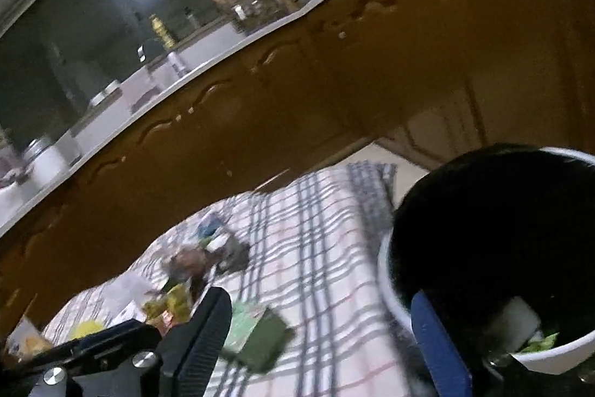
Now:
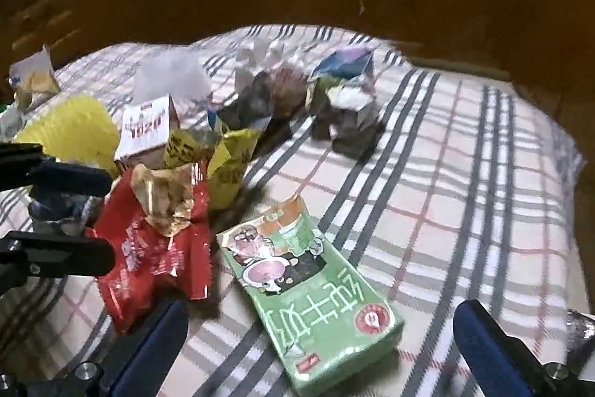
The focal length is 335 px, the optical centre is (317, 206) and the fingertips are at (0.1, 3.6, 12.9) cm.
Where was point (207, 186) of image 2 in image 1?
[174, 318]
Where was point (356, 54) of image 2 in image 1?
[208, 221]
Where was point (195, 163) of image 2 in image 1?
[163, 312]
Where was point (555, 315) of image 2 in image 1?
[357, 261]
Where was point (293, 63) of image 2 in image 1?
[186, 243]
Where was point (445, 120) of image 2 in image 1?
[279, 217]
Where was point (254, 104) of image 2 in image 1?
[179, 277]
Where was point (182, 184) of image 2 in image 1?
[162, 324]
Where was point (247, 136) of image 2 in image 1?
[178, 287]
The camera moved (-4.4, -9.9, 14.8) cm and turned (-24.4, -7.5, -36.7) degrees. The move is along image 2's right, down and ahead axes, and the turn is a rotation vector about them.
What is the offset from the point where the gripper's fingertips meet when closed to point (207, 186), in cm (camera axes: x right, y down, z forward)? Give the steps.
Same point in image 1: (174, 318)
Lens distortion: significant, but it mostly cancels in the depth
Corrected for the turn = (174, 318) rotated by (24.4, 7.5, 36.7) degrees = (228, 90)
Parallax in y = 90 − 186 = -96 px
Pixels from centre = 90 − 206 = -116 px
Depth = (focal length × move down − pixels from centre × move ahead) / parallax = (335 × (-9.9) − (-116) × 14.8) / (-96) = (-3316.5 − (-1716.8)) / (-96) = -1599.7 / (-96) = 16.7 cm
Right of the camera ≈ -5.7 cm
Down from the camera ≈ -1.0 cm
Offset = (right, down, depth) − fingertips = (-5.7, -1.0, 16.7) − (0.1, 3.6, 12.9) = (-5.8, -4.6, 3.8) cm
Between the fingers? no
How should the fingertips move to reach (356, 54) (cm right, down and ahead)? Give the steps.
Same point in image 1: (208, 221)
Lens distortion: too large to triangulate
Depth ≈ 22.0 cm
Right of the camera ≈ 2.8 cm
Down from the camera ≈ -10.8 cm
Offset = (right, down, depth) − fingertips = (2.8, -10.8, 22.0) − (0.1, 3.6, 12.9) = (2.7, -14.4, 9.1) cm
Between the fingers? no
